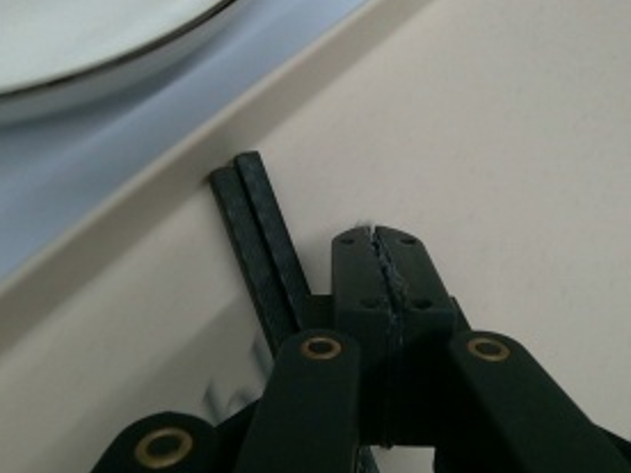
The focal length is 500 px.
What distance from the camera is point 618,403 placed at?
4.60 inches

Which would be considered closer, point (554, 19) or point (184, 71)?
point (184, 71)

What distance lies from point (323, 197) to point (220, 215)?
0.026 metres

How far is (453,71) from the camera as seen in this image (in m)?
0.146

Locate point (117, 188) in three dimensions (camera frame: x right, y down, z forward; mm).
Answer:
(-47, -12, 120)

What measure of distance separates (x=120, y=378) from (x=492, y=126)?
0.381 ft

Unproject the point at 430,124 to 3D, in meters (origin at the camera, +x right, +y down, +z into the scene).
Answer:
(0.032, -0.031, 0.138)

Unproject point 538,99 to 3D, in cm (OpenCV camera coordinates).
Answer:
(6.7, -4.1, 14.7)

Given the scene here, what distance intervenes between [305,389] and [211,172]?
0.239ft

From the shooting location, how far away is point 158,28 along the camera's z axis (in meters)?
0.126

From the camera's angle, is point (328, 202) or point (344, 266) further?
point (328, 202)

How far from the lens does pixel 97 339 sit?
107mm

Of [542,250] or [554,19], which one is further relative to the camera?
[554,19]

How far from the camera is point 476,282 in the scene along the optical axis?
12.3cm

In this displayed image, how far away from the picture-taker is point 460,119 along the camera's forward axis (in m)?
0.140

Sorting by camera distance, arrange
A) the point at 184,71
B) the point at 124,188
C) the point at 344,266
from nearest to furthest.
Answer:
the point at 344,266
the point at 124,188
the point at 184,71

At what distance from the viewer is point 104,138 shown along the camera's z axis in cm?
12.4

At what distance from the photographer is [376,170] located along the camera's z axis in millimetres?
131

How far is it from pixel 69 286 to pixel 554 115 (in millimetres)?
138

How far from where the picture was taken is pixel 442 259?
4.89 inches

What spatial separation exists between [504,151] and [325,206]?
0.180ft

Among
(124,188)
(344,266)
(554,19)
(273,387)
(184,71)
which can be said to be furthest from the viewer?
(554,19)

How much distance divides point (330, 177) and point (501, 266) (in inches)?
1.95
